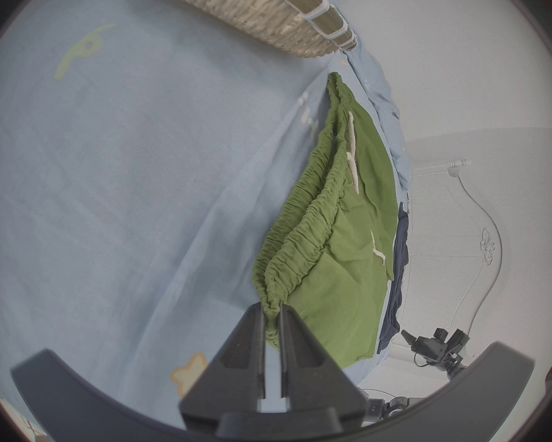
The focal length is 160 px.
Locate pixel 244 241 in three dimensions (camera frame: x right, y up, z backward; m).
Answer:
(-0.020, -0.013, -0.103)

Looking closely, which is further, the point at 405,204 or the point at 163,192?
the point at 405,204

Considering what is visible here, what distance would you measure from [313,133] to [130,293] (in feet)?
0.65

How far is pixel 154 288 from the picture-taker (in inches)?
2.53

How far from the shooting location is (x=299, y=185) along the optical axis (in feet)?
0.42

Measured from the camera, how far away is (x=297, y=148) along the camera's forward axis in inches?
5.57

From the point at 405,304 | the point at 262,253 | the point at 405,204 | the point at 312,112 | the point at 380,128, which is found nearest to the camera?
the point at 262,253

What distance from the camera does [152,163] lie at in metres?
0.07

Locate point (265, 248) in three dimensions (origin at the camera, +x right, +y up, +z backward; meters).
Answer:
(-0.007, -0.019, -0.110)

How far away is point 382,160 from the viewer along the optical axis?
0.740 feet

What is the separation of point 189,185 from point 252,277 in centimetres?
6.9

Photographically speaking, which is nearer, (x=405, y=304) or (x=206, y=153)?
(x=206, y=153)

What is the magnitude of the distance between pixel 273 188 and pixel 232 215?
0.132 ft

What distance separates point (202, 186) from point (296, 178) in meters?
0.08

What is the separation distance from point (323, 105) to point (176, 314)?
257 mm

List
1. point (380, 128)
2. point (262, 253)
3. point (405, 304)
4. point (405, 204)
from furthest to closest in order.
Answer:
point (405, 204) → point (405, 304) → point (380, 128) → point (262, 253)

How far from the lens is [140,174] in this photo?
62mm

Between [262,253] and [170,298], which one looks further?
[262,253]

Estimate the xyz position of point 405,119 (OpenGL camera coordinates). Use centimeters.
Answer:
(127.6, 98.6, -117.9)

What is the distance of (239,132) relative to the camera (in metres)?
0.10

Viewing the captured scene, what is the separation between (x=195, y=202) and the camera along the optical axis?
82 millimetres

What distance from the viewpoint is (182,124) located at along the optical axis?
0.247 ft

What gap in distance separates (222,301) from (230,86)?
14.7 centimetres
